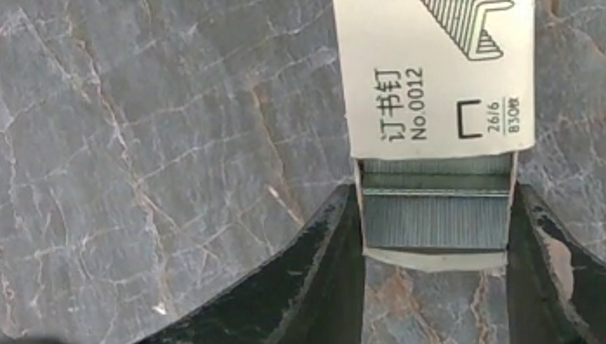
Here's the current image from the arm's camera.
distance from camera to the spot at (x=89, y=169)	0.241 m
depth of the spot at (x=365, y=119)	0.120 m
farther target (the spot at (x=200, y=98), the spot at (x=367, y=237))	the spot at (x=200, y=98)
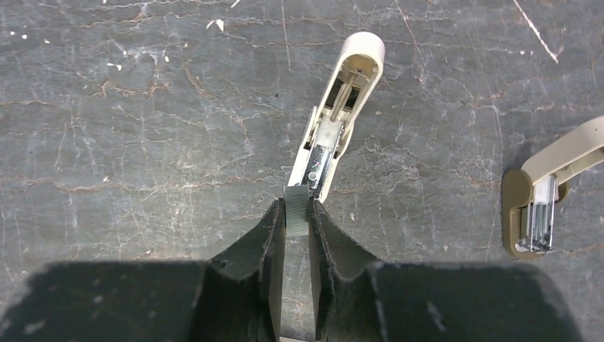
distance from camera to the spot at (x=168, y=249)	0.208 m
depth of the spot at (x=388, y=211)	0.217 m
farther target (the spot at (x=556, y=219), the spot at (x=269, y=226))	the spot at (x=556, y=219)
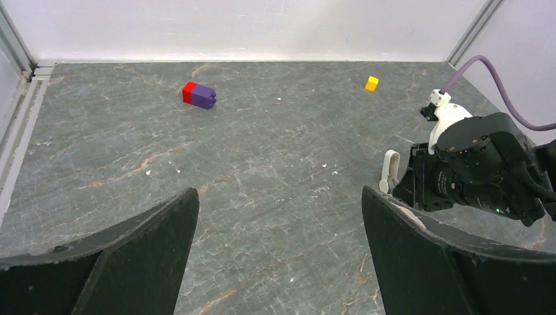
distance from camera to the spot at (x=153, y=53)	0.669 m
depth of the spot at (x=501, y=104)	0.807 m
farther target (the spot at (x=149, y=98), the spot at (x=52, y=244))	the spot at (x=149, y=98)
